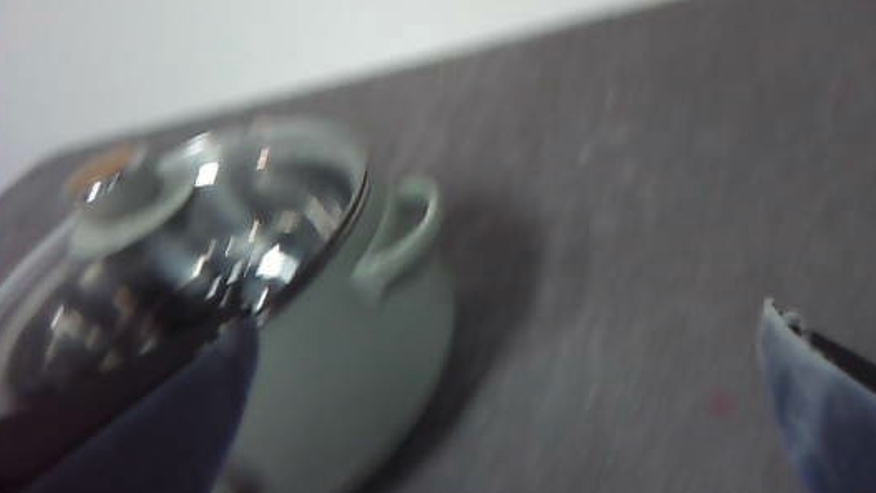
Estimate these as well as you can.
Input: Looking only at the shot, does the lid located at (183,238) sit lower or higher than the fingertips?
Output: In the shot, the lid located at (183,238) appears higher than the fingertips.
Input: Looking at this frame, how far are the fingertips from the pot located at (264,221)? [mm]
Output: My estimate: 362 millimeters.
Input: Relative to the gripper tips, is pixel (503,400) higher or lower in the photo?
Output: Pixel (503,400) is lower in the photo.
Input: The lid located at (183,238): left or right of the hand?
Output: Looks like left.
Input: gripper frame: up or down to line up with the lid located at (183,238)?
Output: The gripper should go down.
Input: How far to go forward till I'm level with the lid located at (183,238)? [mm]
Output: Something like 255 millimeters.
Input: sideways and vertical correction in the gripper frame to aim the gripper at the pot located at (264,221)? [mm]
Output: It's 157 millimeters to the left and 117 millimeters down.
